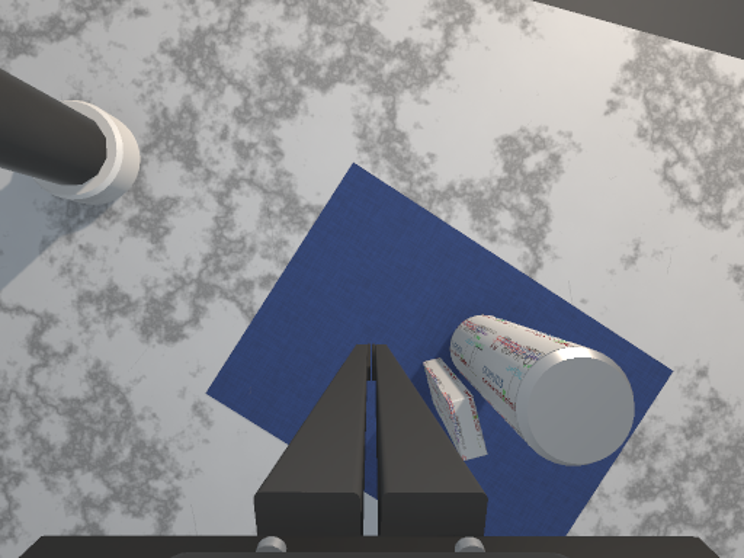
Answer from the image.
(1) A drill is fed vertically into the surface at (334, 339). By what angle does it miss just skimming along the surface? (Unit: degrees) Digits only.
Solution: 90
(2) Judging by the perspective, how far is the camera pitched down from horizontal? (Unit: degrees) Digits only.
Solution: 89
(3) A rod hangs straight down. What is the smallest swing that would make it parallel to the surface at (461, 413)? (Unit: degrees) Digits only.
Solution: 89
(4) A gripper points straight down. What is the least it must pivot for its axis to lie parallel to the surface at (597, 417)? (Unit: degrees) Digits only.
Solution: 90
